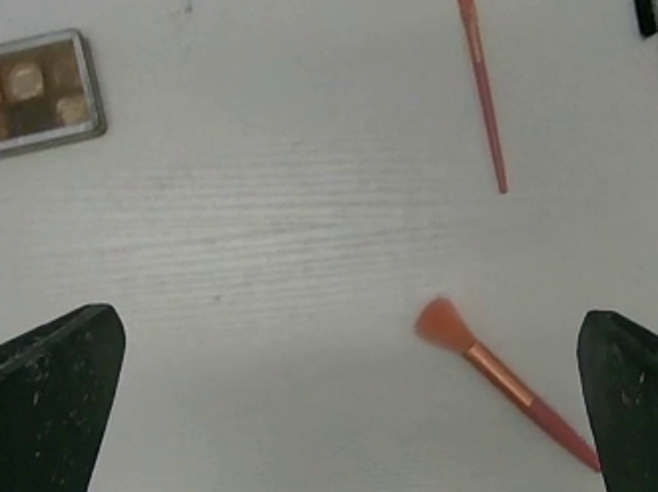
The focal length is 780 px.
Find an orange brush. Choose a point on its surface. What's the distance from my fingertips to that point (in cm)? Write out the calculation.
Where the fingertips would meet: pixel (350, 322), depth: about 14.9 cm
Orange brush: pixel (441, 325), depth: about 37.6 cm
Forward = object depth - fingertip depth = 37.6 - 14.9 = 22.7 cm
Right of the fingertips: about 3.6 cm
Down from the fingertips: about 2.7 cm
Distance = sqrt(forward^2 + right^2 + down^2) = sqrt(22.7^2 + 3.6^2 + 2.7^2) = 23.1 cm
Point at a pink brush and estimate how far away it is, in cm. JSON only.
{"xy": [651, 20], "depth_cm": 39.9}
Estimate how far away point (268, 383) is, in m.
0.37
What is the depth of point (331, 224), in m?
0.38
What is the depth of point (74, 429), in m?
0.13
